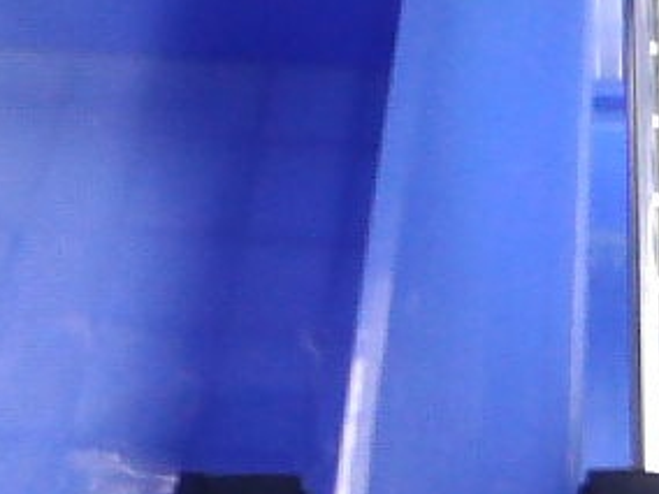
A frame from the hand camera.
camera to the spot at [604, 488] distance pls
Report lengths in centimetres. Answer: It's roughly 10.8 centimetres from the lens.
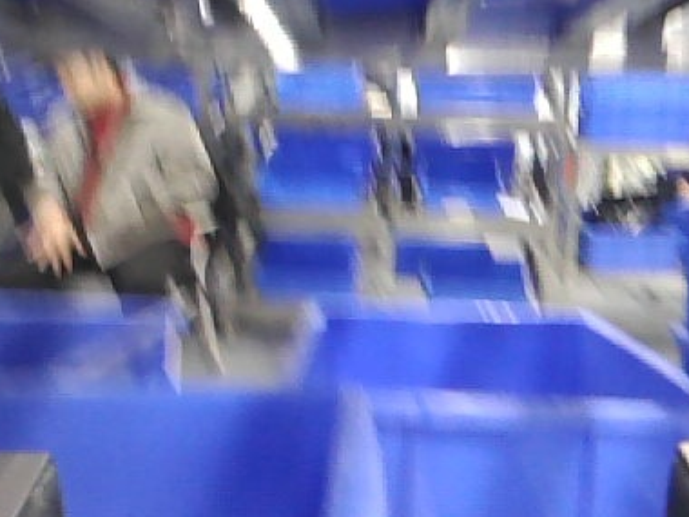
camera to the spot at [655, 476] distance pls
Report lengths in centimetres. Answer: It's roughly 65.6 centimetres from the lens.
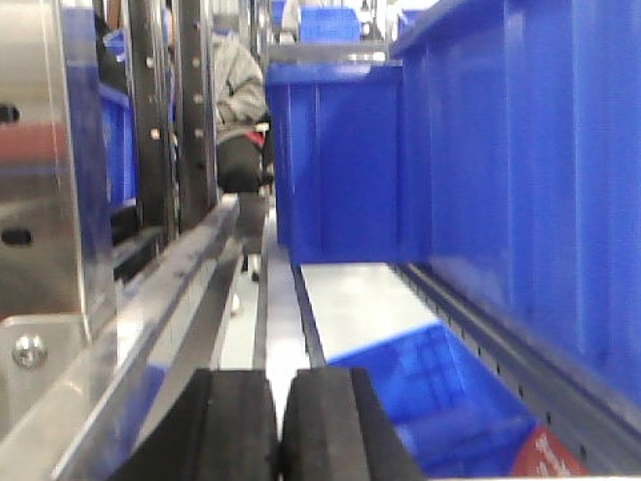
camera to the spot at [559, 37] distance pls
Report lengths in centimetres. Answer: It's roughly 28.2 centimetres from the lens.
